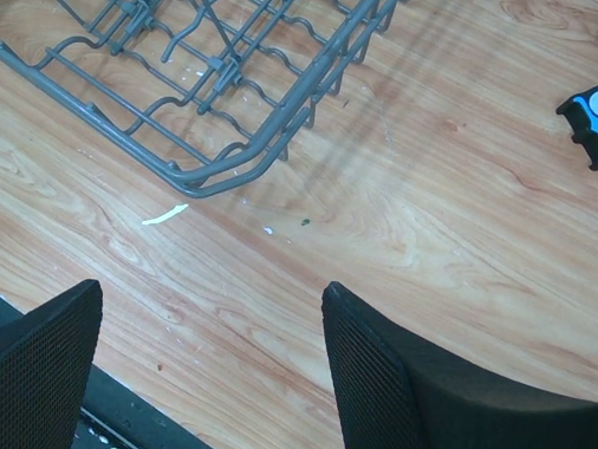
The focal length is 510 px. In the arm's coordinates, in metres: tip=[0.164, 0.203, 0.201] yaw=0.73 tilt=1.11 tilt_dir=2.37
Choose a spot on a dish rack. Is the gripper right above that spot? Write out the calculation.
Dish rack: at (233, 26)
Spot straight below the gripper: (262, 322)
Error right in the image ≈ -0.019 m
Error up in the image ≈ 0.213 m
Image right, in the arm's axes = (cos(yaw), sin(yaw)) = (cos(0.73), sin(0.73)) = (0.745, 0.667)
Image up, in the arm's axes = (-sin(yaw), cos(yaw)) = (-0.667, 0.745)
Move = error right × image right + error up × image up = -0.019 × (0.745, 0.667) + 0.213 × (-0.667, 0.745) = (-0.156, 0.146) m
New position = tip + move = (0.164, 0.203) + (-0.156, 0.146) = (0.008, 0.349) m
Length of the move = √((-0.156)² + 0.146²) = 0.214 m
Lined up (within 0.02 m)? 0.214 ≥ 0.02, so no
